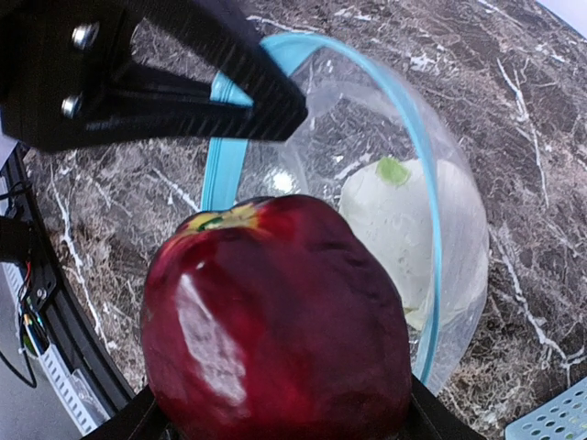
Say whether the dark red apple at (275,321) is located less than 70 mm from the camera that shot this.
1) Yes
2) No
1
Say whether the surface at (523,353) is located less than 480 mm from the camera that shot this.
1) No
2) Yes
2
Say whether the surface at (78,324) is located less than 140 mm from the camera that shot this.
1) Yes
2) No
2
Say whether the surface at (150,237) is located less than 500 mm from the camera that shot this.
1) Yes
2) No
1
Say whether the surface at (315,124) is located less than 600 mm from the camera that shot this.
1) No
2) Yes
2
